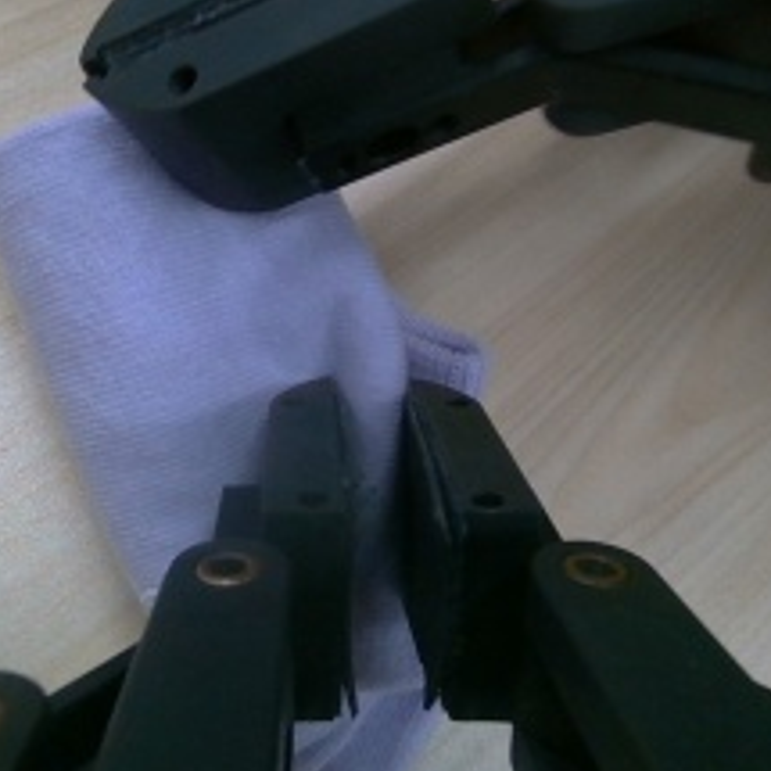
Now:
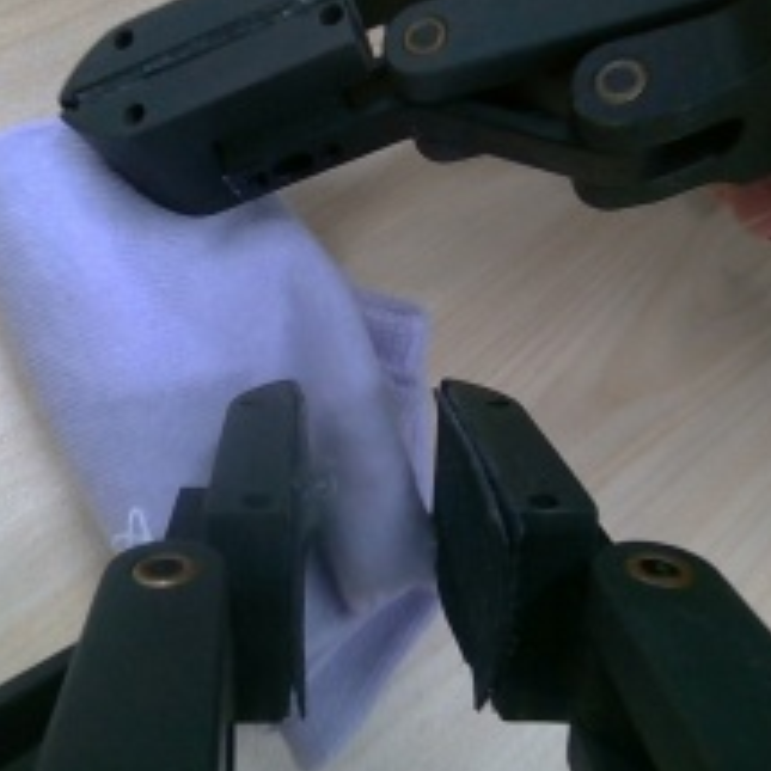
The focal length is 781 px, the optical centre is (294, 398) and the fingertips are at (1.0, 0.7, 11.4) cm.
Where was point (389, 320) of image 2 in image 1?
[444, 359]
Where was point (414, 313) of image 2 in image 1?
[471, 351]
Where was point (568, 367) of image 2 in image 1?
[635, 385]
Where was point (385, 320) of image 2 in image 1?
[440, 359]
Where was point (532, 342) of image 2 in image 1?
[595, 358]
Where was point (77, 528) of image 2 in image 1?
[102, 568]
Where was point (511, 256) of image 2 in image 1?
[570, 265]
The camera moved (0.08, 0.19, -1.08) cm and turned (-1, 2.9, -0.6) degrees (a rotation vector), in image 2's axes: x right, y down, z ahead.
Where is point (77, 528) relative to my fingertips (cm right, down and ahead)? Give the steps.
Same point in image 1: (102, 568)
Lens distortion: small
Corrected for the turn = (102, 568) rotated by (1, -2.9, 0.6) degrees = (59, 554)
Disparity in y = 554 - 528 = 26 px
Pixels from centre = 554 - 398 = 156 px
Depth = (focal length · move down - pixels from centre · move ahead) / disparity = (781 · 0.19 - 156 · (-1.08)) / 26 = (148.39 - (-168.48)) / 26 = 316.87 / 26 = 12.2 cm
Right of the camera = (x - centre x) · depth / focal length = (77 - 294) · 12.2 / 781 = -3.4 cm
Down from the camera = (y - centre y) · depth / focal length = (528 - 398) · 12.2 / 781 = 2.0 cm
Offset = (right, down, depth) - fingertips = (-3.4, 2.0, 12.2) - (1.0, 0.7, 11.4) = (-4.4, 1.3, 0.8) cm
Between the fingers? maybe
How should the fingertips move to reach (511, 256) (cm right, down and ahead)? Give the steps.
Same point in image 1: (570, 265)
Lens distortion: small, but the parallax is too slight for a reliable depth
Depth by eye ≈ 16.5 cm
Right of the camera = (x - centre x) · depth / focal length = (511 - 294) · 16.5 / 781 = 4.6 cm
Down from the camera = (y - centre y) · depth / focal length = (256 - 398) · 16.5 / 781 = -3.0 cm
Offset = (right, down, depth) - fingertips = (4.6, -3.0, 16.5) - (1.0, 0.7, 11.4) = (3.6, -3.7, 5.1) cm
Between the fingers? no
